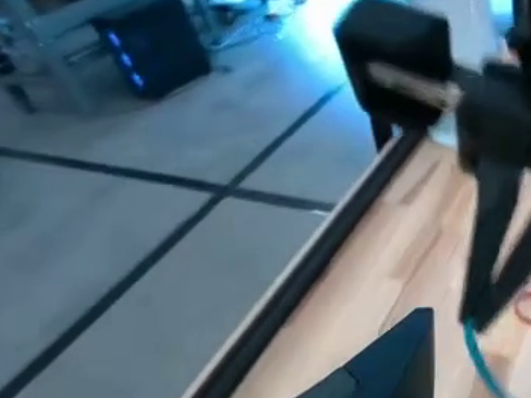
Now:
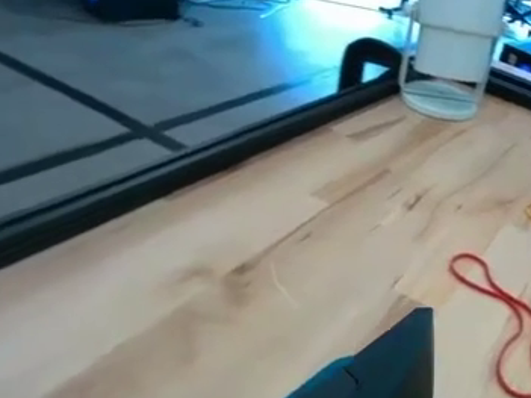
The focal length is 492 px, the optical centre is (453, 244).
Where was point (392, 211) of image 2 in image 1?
[456, 269]
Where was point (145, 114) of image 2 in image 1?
[220, 174]
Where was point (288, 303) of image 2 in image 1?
hidden
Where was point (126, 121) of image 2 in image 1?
[208, 187]
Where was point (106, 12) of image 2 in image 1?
[154, 92]
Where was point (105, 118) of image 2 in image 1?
[191, 192]
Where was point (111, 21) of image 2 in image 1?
[160, 98]
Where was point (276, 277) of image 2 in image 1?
hidden
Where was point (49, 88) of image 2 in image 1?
[139, 180]
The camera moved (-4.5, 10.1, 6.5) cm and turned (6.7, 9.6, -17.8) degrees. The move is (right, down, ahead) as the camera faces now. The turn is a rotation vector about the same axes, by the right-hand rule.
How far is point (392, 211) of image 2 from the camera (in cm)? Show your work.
Match in image 1: (456, 269)
Lens distortion: small
Corrected for the turn = (456, 269) rotated by (-6.7, -9.6, 17.8) degrees = (356, 314)
Disparity in y = 314 - 211 = 103 px
Pixels from centre = 314 - 244 = 70 px
Depth = (focal length · move down - pixels from centre · move ahead) / disparity = (492 · 10.1 - 70 · 6.5) / 103 = (4969.2 - 455) / 103 = 4514.2 / 103 = 43.8 cm
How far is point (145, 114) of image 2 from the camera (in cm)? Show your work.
Match in image 1: (220, 174)
Lens distortion: small
Corrected for the turn = (220, 174) rotated by (-6.7, -9.6, 17.8) degrees = (144, 141)
Disparity in y = 141 - 114 = 27 px
Pixels from centre = 141 - 244 = -103 px
Depth = (focal length · move down - pixels from centre · move ahead) / disparity = (492 · 10.1 - (-103) · 6.5) / 27 = (4969.2 - (-669.5)) / 27 = 5638.7 / 27 = 208.8 cm
